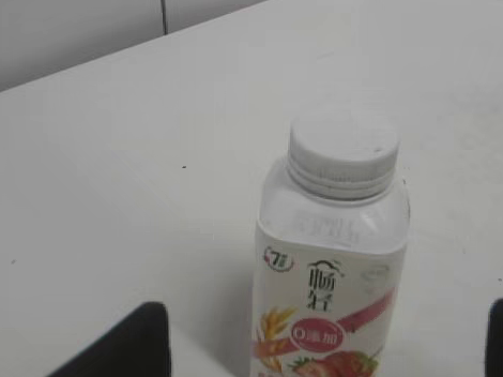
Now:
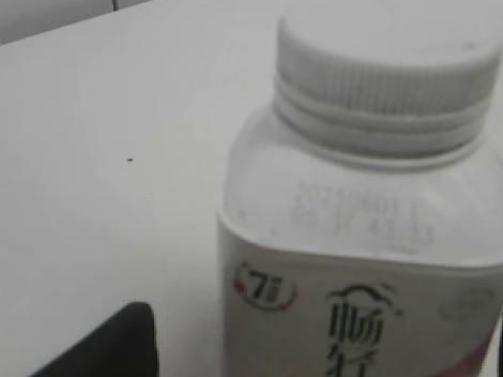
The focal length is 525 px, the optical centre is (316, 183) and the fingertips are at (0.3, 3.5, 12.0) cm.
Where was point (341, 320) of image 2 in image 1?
[314, 277]
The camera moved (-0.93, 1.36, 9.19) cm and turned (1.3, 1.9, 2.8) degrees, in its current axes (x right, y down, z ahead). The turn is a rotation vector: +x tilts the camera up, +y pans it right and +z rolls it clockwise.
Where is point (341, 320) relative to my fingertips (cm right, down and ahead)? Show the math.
Match in image 1: (314, 277)
Lens distortion: small
Without the rotation = (314, 277) rotated by (-1.3, -1.9, -2.8) degrees = (301, 290)
Disparity in x = 301 - 341 = -40 px
Pixels from centre = 301 - 316 = -15 px
Depth = (focal length × move right - pixels from centre × move ahead) / disparity = (525 × (-0.93) - (-15) × 9.19) / (-40) = (-488.25 - (-137.85)) / (-40) = -350.4 / (-40) = 8.8 cm
Right of the camera = (x - centre x) × depth / focal length = (341 - 316) × 8.8 / 525 = 0.4 cm
Down from the camera = (y - centre y) × depth / focal length = (320 - 183) × 8.8 / 525 = 2.3 cm
From the fingertips = (right, down, depth) - fingertips = (0.4, 2.3, 8.8) - (0.3, 3.5, 12.0) = (0.1, -1.2, -3.2) cm
Is that point where the fingertips would close? no
